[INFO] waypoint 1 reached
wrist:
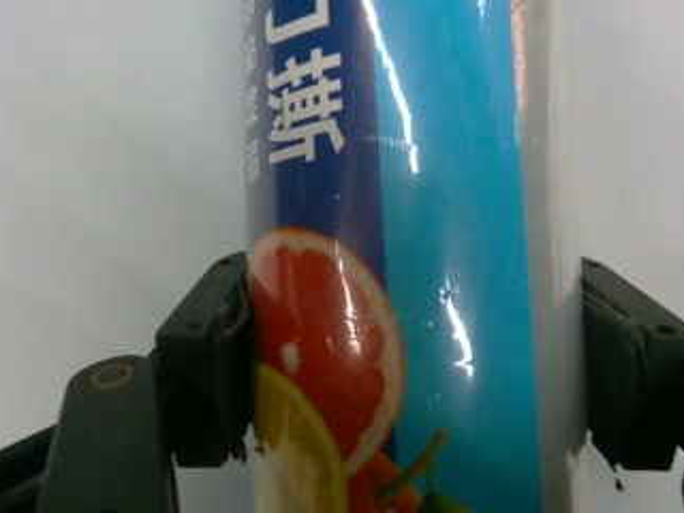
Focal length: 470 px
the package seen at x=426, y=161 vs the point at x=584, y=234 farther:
point at x=584, y=234
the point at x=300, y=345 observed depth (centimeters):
5.8
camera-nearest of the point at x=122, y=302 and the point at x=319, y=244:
point at x=319, y=244
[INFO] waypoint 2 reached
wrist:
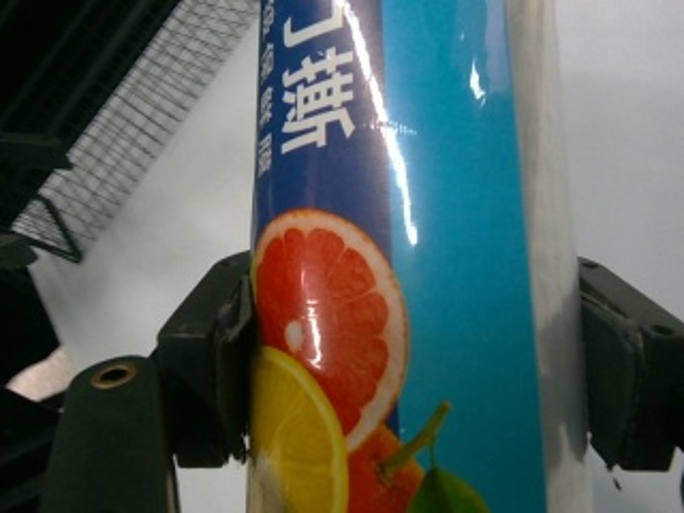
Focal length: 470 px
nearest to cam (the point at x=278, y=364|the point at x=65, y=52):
point at x=278, y=364
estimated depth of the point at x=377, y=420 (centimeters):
5.9
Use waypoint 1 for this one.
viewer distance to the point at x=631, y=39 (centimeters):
12.3
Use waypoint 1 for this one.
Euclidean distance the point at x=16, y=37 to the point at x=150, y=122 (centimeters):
4.5
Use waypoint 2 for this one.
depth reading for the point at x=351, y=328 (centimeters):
6.2
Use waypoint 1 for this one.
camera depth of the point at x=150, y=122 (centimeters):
12.6
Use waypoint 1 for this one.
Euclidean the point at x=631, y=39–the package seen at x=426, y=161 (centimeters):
10.9
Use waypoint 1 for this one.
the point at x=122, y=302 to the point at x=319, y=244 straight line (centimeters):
8.9
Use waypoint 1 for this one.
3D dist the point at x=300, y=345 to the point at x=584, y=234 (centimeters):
9.6
